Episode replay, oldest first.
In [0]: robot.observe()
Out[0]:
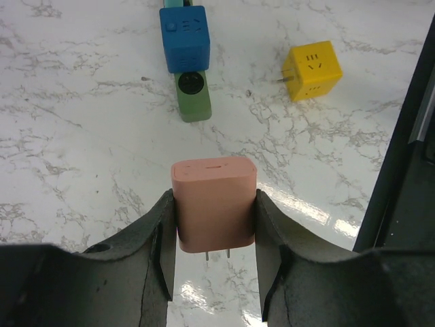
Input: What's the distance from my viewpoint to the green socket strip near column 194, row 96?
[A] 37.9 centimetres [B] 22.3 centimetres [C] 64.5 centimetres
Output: [A] 37.9 centimetres
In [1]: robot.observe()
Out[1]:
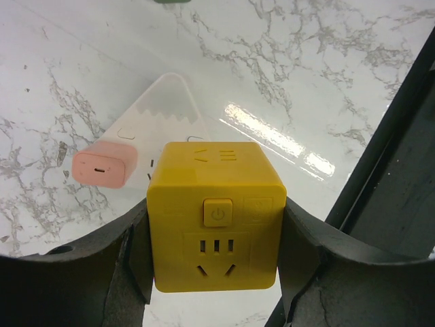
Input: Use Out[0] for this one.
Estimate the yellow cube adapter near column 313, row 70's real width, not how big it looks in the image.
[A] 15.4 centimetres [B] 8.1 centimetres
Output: [B] 8.1 centimetres
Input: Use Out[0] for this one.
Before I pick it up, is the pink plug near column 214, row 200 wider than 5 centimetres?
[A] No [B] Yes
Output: [A] No
